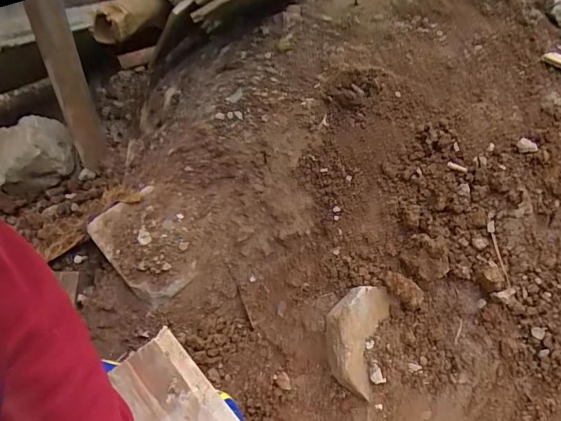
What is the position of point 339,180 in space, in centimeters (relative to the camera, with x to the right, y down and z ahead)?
(9.8, -4.9, 67.9)

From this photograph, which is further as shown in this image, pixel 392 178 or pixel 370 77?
pixel 370 77

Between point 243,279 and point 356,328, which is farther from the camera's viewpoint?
point 243,279

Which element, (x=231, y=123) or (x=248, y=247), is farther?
(x=231, y=123)

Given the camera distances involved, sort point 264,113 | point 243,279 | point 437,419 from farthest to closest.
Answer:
1. point 264,113
2. point 243,279
3. point 437,419

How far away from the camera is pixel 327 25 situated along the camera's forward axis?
33.97 inches

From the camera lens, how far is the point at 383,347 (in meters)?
0.544

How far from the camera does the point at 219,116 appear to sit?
0.816m

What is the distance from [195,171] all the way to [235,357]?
36.3 cm

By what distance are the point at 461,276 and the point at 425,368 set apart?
0.464ft

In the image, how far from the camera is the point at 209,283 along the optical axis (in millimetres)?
725

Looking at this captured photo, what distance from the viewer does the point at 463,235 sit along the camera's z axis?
601 millimetres

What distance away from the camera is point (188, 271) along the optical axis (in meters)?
0.727

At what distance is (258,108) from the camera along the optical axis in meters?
0.808

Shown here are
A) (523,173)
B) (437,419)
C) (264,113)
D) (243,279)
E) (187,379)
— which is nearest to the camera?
(187,379)

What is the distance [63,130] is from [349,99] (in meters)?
0.739

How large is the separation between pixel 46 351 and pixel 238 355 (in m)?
0.368

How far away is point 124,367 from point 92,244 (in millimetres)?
409

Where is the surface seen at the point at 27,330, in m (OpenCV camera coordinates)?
(-0.188, 0.089, 0.307)

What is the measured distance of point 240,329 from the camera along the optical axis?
2.224 ft

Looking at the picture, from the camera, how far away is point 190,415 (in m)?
0.445

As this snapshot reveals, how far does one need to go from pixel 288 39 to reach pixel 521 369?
0.758 meters

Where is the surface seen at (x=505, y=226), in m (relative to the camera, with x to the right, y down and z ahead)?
(0.338, 0.024, 0.595)
